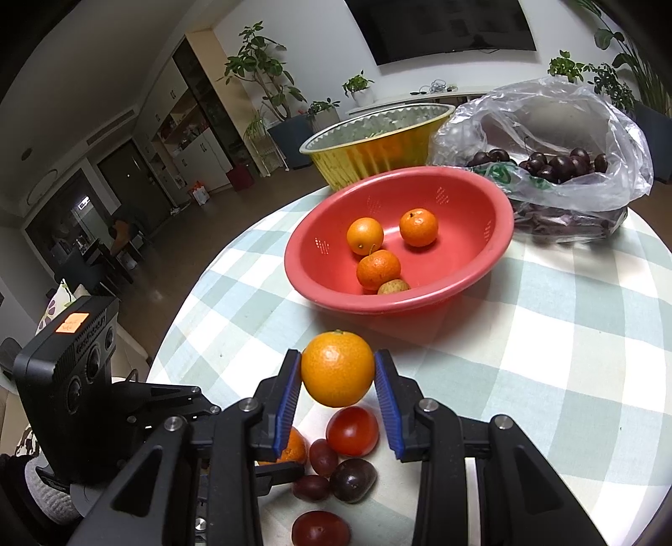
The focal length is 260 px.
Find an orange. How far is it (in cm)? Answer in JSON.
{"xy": [337, 360], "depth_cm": 10.8}
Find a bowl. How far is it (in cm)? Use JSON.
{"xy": [474, 215], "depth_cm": 20.5}
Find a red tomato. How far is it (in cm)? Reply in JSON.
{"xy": [353, 427], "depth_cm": 12.9}
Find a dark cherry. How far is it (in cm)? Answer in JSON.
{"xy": [353, 476], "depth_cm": 11.3}
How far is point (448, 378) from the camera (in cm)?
15.2
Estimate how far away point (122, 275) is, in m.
2.65
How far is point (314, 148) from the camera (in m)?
0.38
